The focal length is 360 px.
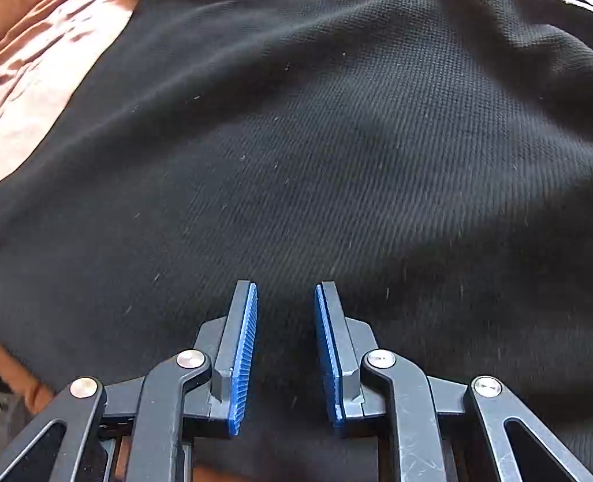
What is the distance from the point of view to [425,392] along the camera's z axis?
7.0cm

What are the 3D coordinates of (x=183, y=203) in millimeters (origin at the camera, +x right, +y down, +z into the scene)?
(-51, -17, 160)

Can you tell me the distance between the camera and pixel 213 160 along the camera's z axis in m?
0.163

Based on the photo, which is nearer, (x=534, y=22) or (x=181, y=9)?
(x=534, y=22)

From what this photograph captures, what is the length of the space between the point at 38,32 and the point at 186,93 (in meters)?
0.354

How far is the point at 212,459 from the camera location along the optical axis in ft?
0.425

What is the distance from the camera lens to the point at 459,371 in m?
0.117

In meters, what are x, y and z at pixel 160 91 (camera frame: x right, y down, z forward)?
(-0.077, -0.083, 0.183)

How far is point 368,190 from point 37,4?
548 millimetres

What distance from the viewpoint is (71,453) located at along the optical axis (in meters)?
0.049

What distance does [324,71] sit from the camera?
0.537 ft

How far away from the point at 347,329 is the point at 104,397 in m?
0.063

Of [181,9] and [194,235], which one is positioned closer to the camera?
[194,235]

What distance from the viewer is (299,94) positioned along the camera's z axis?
164 millimetres

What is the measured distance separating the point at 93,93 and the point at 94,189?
0.082 m

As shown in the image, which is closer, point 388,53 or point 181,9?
point 388,53

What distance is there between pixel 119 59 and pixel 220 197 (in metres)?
0.156

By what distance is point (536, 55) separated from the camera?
0.133m

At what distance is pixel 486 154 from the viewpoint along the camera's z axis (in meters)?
0.131

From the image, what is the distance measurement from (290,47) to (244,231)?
10.0 cm

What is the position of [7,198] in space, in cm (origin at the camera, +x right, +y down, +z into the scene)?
(-19.6, -2.3, 18.9)
